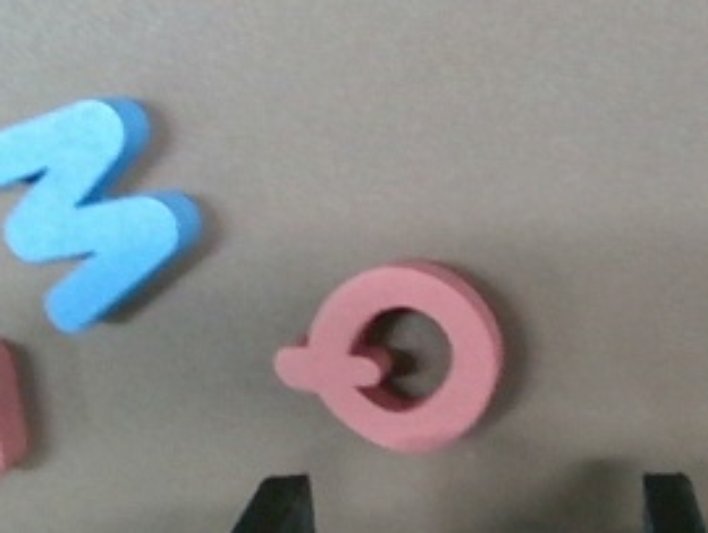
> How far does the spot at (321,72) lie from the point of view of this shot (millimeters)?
Around 178 mm.
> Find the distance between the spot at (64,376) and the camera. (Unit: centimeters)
Around 20.8 cm.
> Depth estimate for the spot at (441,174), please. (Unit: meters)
Around 0.175 m.
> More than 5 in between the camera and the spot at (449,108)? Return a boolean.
True
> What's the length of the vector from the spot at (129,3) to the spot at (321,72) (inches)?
Around 1.5 in.
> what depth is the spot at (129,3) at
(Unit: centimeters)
Around 18.7 cm.
